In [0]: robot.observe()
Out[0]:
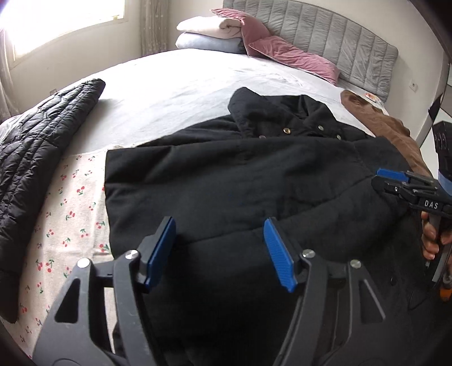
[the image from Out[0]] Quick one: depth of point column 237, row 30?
36.7 inches
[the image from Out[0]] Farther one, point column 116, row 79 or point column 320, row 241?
point column 116, row 79
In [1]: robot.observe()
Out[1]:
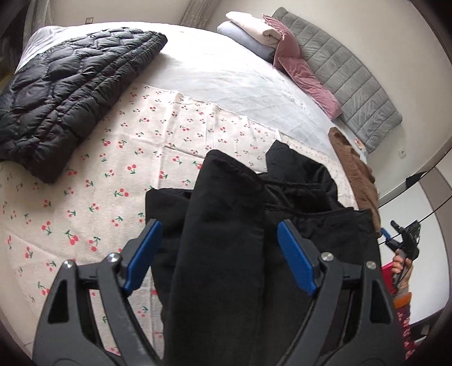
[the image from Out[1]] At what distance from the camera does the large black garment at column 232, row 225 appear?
6.5 inches
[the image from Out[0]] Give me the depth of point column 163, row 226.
3.9 inches
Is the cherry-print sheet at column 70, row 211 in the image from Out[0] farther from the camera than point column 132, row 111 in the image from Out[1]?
no
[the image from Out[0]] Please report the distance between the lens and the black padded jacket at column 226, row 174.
6.5 inches
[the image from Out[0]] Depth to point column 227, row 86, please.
17.8 inches
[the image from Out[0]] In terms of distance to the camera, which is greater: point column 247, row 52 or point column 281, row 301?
point column 247, row 52
